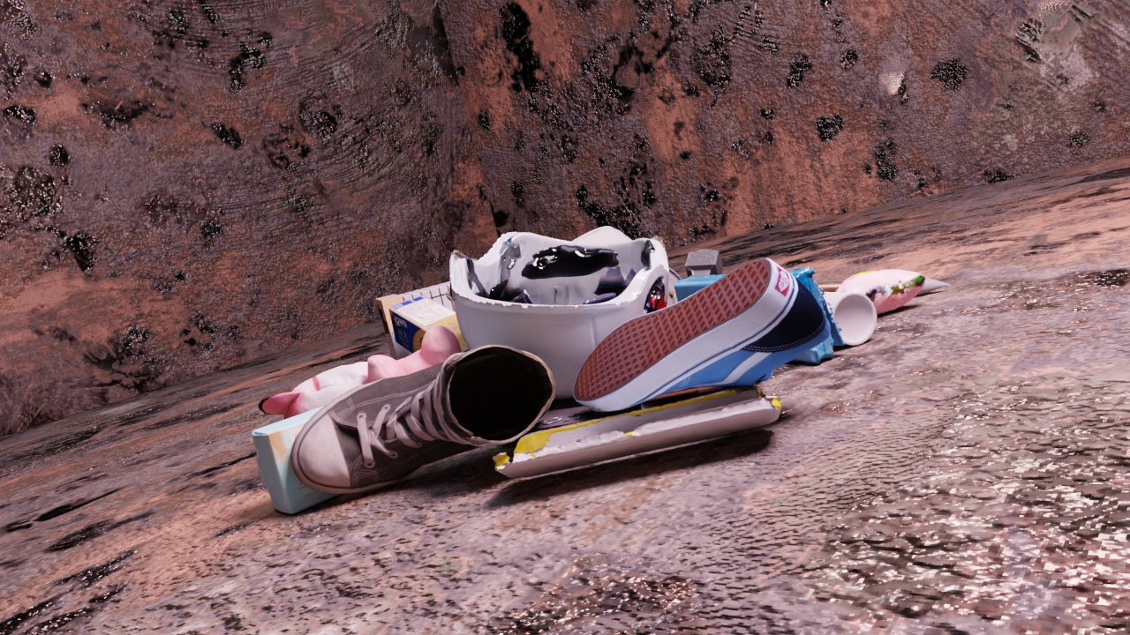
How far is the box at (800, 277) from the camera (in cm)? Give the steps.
Edges: (678, 298), (819, 289)
Real size parallel to the image plane ≈ 15.0 cm
Size in the image = √((819 − 678)² + (298 − 289)²) = 141 px
Focal length ≈ 810 px
Depth = focal length × real size ÷ size in the image = 810 × 15.0 ÷ 141 = 86.2 cm
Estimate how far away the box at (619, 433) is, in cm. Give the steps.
Edges: (494, 462), (780, 401)
Real size parallel to the image plane ≈ 22.4 cm
Size in the image = √((780 − 494)² + (462 − 401)²) = 292 px
Depth = focal length × real size ÷ size in the image = 810 × 22.4 ÷ 292 = 62.1 cm
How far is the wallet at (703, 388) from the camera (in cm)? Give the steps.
Edges: (650, 399), (771, 377)
Real size parallel to the image plane ≈ 12.0 cm
Size in the image = √((771 − 650)² + (399 − 377)²) = 123 px
Depth = focal length × real size ÷ size in the image = 810 × 12.0 ÷ 123 = 79.0 cm
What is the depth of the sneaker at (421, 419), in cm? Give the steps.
Edges: (292, 466), (552, 375)
Real size parallel to the image plane ≈ 22.7 cm
Size in the image = √((552 − 292)² + (466 − 375)²) = 275 px
Depth = focal length × real size ÷ size in the image = 810 × 22.7 ÷ 275 = 66.9 cm
